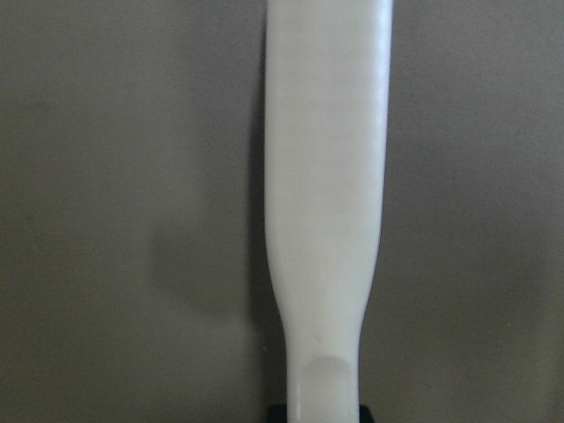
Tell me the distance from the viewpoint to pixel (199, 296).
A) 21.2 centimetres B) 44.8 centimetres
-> A
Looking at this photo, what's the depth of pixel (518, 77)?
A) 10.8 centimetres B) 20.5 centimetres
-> B
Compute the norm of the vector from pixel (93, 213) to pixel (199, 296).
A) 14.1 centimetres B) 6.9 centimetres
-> B
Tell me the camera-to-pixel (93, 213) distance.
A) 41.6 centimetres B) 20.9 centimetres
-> B
